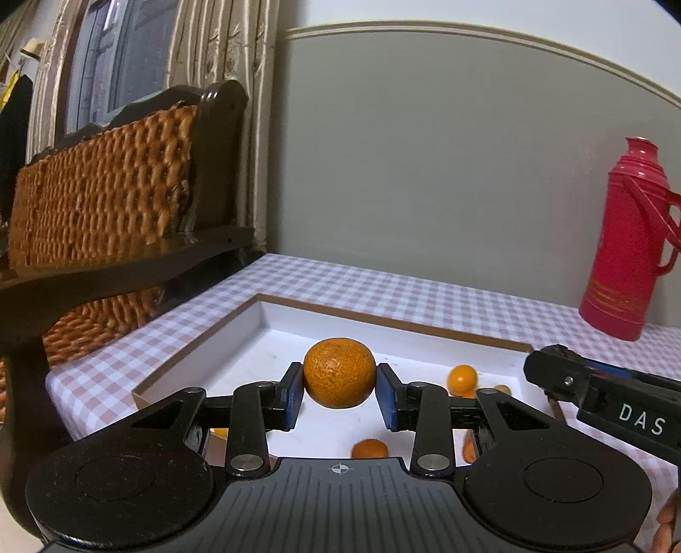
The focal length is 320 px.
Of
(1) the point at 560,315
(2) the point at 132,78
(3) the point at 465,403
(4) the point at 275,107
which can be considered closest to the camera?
(3) the point at 465,403

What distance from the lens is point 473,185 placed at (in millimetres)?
555

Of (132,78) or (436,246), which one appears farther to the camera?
(132,78)

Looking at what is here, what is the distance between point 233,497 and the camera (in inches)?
1.92

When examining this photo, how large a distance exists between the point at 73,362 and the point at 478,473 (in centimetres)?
39.8

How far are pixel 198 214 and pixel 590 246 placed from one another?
2.594 ft

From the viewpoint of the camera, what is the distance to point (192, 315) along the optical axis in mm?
404

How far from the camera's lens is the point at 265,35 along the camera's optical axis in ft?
1.707

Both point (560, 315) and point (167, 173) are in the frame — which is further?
point (167, 173)

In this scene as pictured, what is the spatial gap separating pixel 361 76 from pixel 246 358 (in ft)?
1.927

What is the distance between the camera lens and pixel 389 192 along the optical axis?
2.021 ft

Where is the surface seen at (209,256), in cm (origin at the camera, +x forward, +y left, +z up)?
(54.0, 23.6, 6.6)

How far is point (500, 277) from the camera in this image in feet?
1.937

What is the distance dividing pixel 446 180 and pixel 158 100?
2.350 feet

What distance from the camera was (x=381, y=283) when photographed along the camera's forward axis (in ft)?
1.890

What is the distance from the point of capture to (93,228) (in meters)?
0.627

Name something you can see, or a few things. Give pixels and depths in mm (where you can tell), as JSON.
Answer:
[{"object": "pink checked cloth", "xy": [383, 294], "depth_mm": 524}, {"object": "shallow white box", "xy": [244, 330], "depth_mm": 347}, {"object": "large orange mandarin", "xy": [339, 372], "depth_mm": 138}, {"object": "tall red thermos", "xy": [630, 243]}]

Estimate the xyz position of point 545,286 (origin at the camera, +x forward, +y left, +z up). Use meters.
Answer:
(0.560, -0.427, 0.013)
